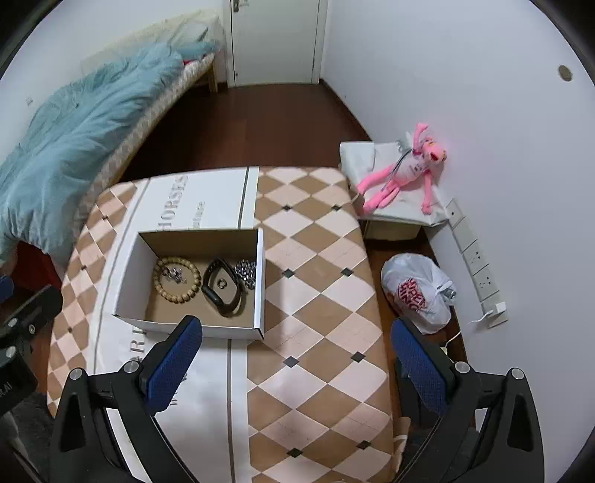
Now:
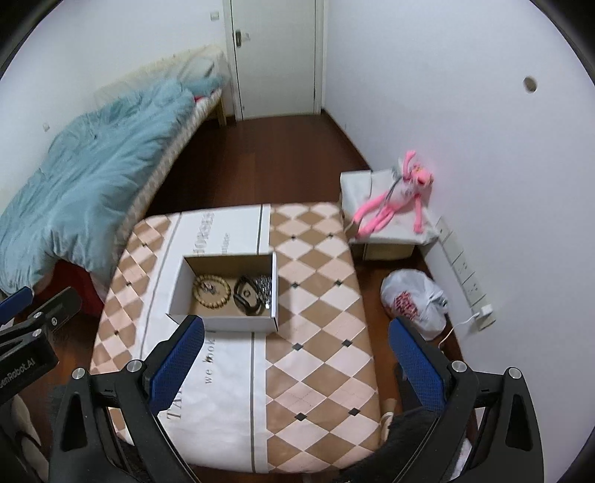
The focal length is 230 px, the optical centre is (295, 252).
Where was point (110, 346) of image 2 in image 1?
[64, 346]
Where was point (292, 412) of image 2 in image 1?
[284, 447]
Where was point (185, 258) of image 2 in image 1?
[140, 234]
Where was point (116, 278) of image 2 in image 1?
[72, 260]
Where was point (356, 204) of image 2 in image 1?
[357, 176]
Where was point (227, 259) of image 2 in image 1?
[198, 236]
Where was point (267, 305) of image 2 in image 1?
[248, 302]
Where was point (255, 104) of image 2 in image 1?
[249, 71]
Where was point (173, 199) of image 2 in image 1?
[153, 169]
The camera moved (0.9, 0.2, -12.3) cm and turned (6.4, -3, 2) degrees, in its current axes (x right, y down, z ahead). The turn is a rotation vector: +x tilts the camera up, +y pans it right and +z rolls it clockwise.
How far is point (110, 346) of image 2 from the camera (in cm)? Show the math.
Match in image 1: (64, 346)
Lens distortion: too large to triangulate
Depth ~ 33.6 cm
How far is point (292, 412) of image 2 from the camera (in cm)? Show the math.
Match in image 1: (284, 447)
Lens distortion: too large to triangulate
Depth ~ 29.5 cm
